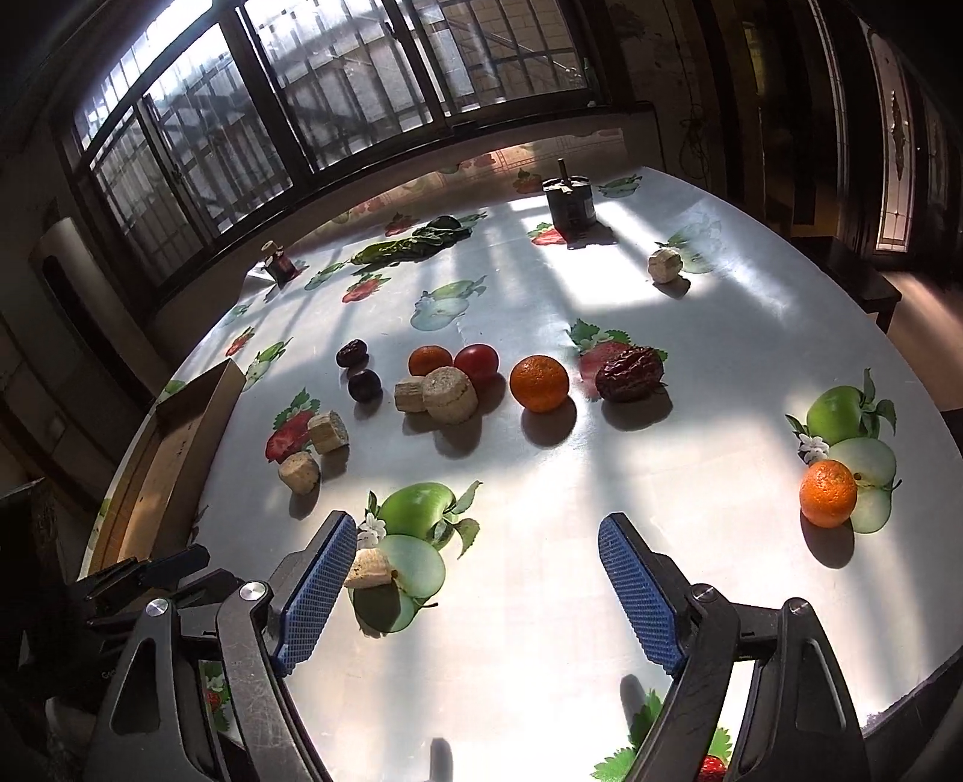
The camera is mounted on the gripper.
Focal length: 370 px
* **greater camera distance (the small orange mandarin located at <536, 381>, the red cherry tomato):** The red cherry tomato
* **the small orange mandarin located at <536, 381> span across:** 3.5 cm
